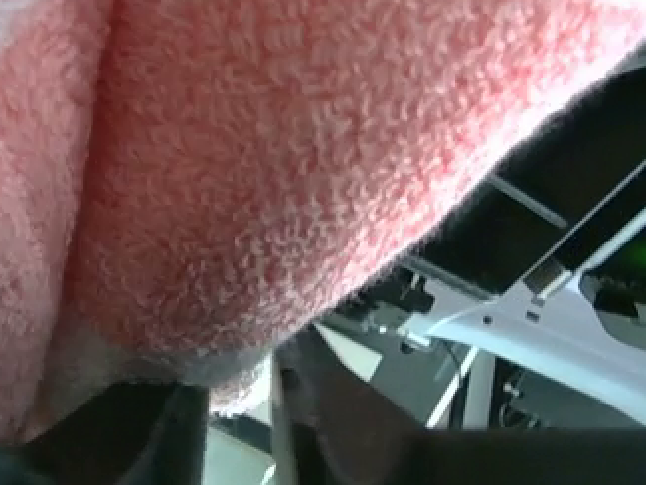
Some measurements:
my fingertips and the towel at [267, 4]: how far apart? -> roughly 3.5 inches
